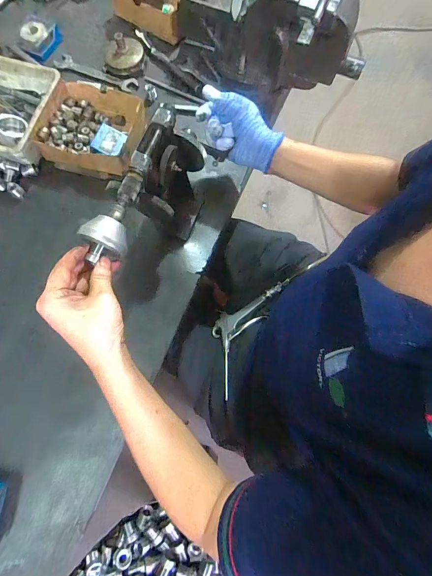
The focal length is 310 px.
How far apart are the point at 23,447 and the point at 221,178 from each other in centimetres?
50.9

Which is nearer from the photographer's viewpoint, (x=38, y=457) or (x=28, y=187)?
(x=38, y=457)

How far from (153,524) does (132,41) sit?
82.4cm

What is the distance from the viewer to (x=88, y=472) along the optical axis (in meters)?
0.427

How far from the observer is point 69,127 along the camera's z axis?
55.0 centimetres

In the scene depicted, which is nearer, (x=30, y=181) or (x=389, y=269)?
(x=389, y=269)

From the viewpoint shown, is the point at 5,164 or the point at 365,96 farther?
the point at 365,96

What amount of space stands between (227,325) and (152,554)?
35.7cm

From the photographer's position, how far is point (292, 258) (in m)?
0.635

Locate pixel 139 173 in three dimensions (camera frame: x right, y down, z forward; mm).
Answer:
(-88, -131, 359)

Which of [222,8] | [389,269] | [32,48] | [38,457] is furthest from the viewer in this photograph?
[32,48]

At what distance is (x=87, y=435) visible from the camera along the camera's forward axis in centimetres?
43.1

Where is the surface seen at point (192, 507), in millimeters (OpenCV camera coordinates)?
(-22, 206, 294)

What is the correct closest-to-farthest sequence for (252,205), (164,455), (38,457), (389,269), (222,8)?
(389,269) → (164,455) → (38,457) → (222,8) → (252,205)

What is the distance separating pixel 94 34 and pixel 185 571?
97.6cm

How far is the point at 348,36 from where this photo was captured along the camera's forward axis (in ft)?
1.644

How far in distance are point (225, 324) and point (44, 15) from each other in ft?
2.473

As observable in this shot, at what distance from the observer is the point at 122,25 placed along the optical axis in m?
0.665

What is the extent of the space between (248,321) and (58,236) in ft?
1.207

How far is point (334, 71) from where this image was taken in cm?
56.4

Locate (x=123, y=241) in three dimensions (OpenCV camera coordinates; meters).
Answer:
(-0.098, -0.049, 0.334)

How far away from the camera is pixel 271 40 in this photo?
53.4 cm

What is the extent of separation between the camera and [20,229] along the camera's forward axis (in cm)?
53.3
